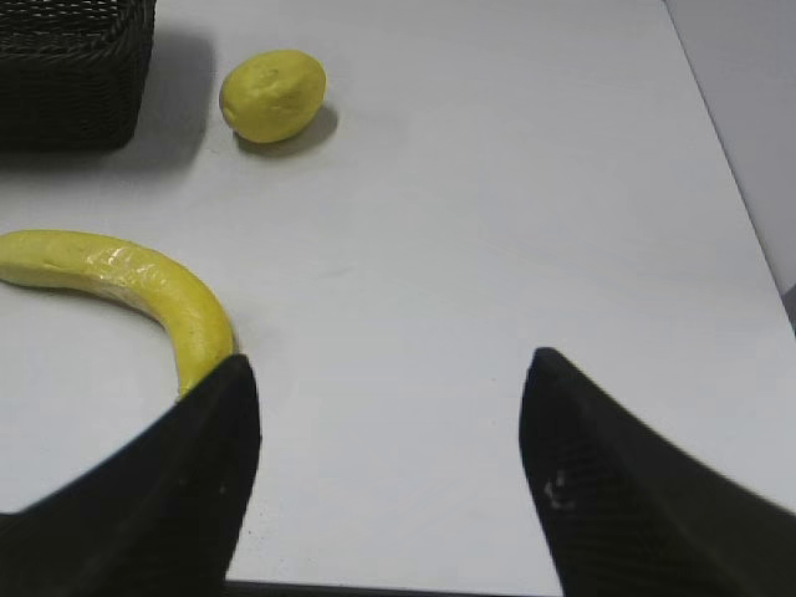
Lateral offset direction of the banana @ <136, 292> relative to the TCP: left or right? Left, judging by the image.
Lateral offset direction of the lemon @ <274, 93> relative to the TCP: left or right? Left, judging by the image.
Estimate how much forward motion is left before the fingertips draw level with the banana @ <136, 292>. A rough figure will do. Close to 24 cm.
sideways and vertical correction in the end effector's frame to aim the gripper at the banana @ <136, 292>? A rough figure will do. Shift 15 cm to the left and 9 cm down.
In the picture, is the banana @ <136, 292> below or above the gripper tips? In the picture, the banana @ <136, 292> is above the gripper tips.
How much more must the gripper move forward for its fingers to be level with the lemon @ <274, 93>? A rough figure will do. Estimated 39 cm.
